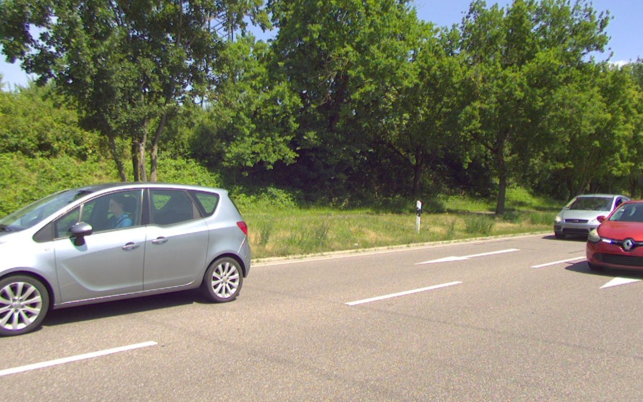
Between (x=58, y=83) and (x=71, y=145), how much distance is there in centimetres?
1152

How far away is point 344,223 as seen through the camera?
51.9 feet

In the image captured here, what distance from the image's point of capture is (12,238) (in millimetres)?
5010

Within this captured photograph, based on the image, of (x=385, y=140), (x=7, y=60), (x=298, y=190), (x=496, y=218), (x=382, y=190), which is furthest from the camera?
(x=385, y=140)

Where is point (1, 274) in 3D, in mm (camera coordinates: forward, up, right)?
(5061, -747, -3349)

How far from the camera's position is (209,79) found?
517 inches

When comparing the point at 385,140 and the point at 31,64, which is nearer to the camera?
the point at 31,64

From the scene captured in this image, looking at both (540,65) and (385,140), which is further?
(385,140)

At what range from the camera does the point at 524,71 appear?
2313cm

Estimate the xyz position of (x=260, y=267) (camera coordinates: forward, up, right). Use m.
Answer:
(10.12, -1.27, -1.22)

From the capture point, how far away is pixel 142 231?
599 centimetres

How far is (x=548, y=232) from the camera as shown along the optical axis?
68.4 ft

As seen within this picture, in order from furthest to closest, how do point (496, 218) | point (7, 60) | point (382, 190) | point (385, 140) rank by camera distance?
point (385, 140) > point (382, 190) > point (496, 218) > point (7, 60)

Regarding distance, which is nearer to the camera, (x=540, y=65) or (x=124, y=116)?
(x=124, y=116)

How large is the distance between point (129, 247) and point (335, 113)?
22.5 meters

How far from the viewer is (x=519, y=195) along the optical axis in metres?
49.9

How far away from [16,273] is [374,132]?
2836 centimetres

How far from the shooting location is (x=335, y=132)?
26831 mm

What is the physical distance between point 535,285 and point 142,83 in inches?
362

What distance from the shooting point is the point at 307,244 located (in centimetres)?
1259

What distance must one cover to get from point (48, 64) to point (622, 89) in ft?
104

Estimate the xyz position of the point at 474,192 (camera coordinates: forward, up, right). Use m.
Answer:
(43.47, 0.69, 12.47)

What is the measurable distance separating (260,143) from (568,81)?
1451cm
